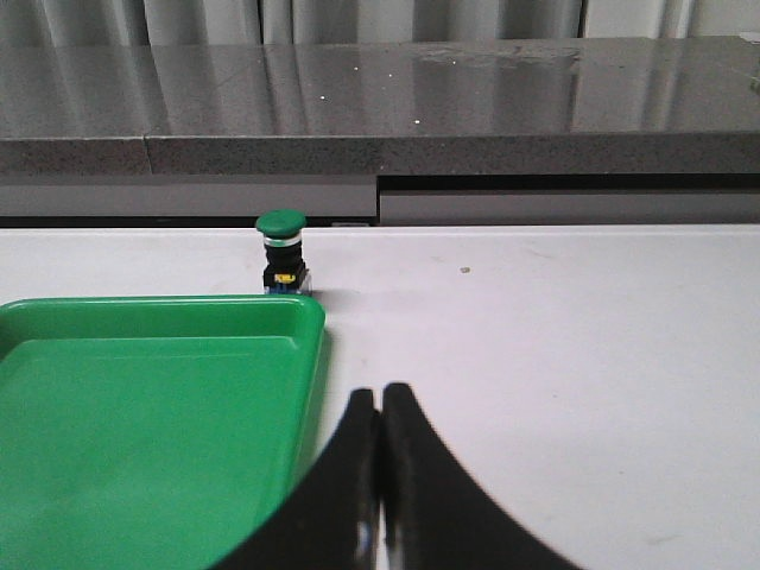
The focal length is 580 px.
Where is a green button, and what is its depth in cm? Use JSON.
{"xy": [278, 222], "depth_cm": 43.7}
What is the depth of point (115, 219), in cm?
62.2
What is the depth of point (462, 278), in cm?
51.0
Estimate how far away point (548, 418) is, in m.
0.36
